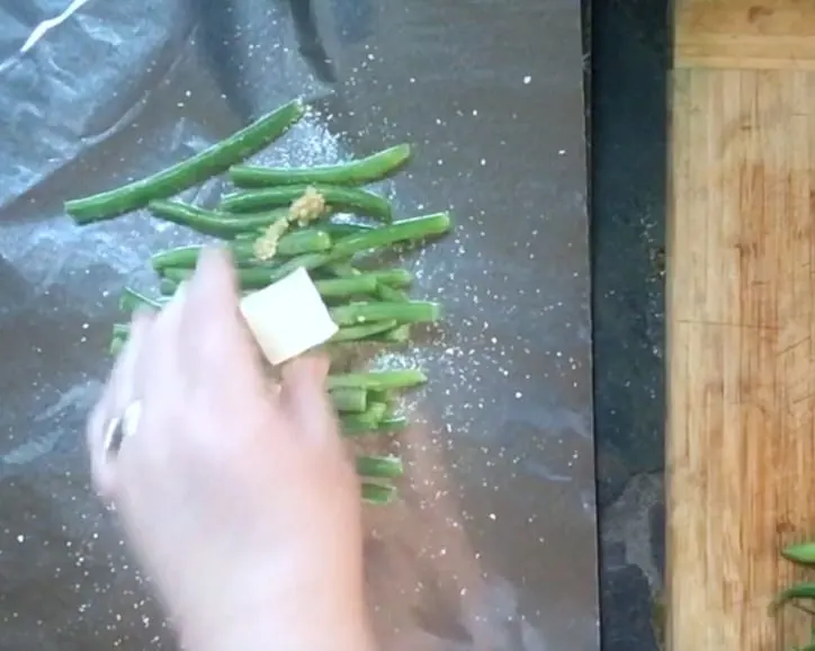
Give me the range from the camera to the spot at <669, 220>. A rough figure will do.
0.84 metres
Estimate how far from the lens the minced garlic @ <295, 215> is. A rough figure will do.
0.83 metres
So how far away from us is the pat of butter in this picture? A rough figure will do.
0.82 metres
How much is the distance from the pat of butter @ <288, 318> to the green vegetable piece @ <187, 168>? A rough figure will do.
0.07 metres
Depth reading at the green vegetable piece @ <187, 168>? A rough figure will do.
0.83 metres
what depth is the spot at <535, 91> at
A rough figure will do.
0.83 metres
